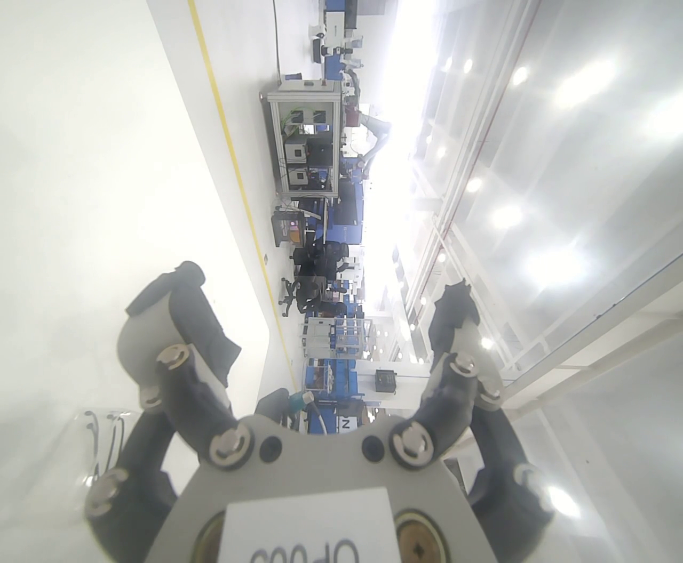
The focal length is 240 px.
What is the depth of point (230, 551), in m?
0.050
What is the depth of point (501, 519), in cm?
6.5
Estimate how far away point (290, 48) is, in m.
3.595
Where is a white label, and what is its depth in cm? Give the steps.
Pixel: (347, 527)
Edges: (224, 525), (393, 525)
Span in the image = 393 - 224 = 169 px
True span ~ 3.8 cm
Depth = focal length * true span / span in the image = 240 * 3.8 / 169 = 5.4 cm
